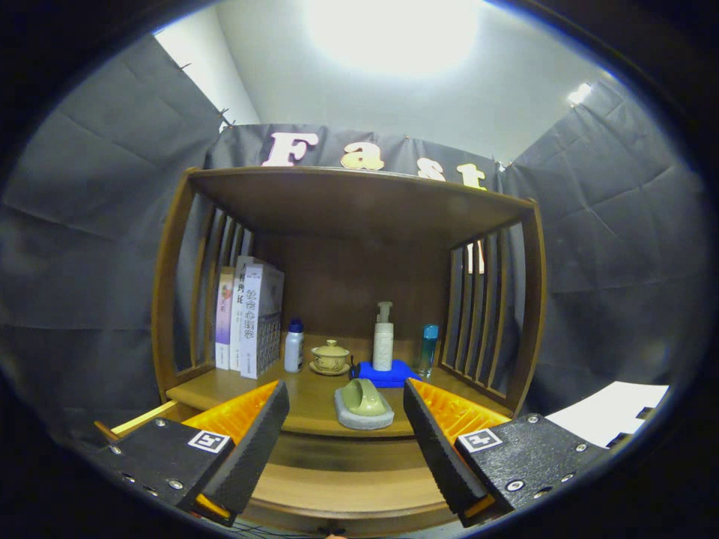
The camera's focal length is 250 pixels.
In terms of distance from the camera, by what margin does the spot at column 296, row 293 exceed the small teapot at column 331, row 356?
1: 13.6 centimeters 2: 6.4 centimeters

1

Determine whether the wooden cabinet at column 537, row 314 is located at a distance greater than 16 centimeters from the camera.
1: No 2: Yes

2

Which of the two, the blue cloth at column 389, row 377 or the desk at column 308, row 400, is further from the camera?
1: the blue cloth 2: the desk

1

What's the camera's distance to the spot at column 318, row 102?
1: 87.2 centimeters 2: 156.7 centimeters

2

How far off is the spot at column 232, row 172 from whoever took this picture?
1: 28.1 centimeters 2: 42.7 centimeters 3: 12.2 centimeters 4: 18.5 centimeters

1

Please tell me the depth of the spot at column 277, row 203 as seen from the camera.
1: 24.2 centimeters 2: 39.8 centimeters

2

